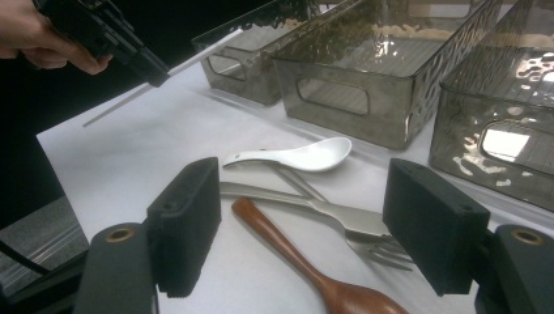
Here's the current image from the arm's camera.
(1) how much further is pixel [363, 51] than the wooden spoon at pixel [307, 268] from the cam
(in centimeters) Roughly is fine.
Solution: 24 cm
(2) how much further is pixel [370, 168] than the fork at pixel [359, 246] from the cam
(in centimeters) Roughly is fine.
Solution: 6 cm
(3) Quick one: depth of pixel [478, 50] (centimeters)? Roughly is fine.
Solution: 23 cm
